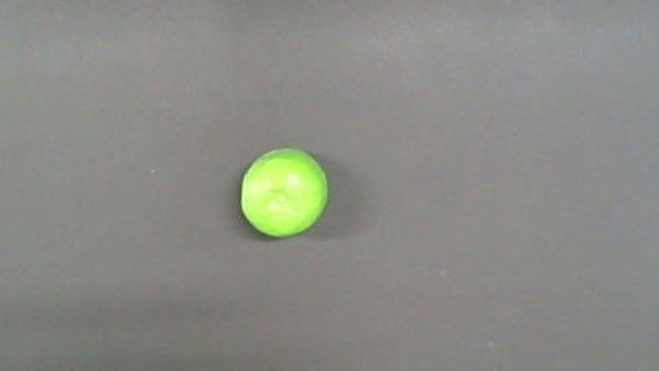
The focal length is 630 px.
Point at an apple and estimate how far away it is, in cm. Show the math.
Pixel: (284, 192)
Edge pixels: (284, 149), (284, 237)
Apparent size = 237 - 149 = 88 px
True size ~ 7.6 cm
Depth = focal length * true size / apparent size = 630 * 7.6 / 88 = 54.4 cm
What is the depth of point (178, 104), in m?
0.58
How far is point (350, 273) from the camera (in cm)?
60.3
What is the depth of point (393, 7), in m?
0.56
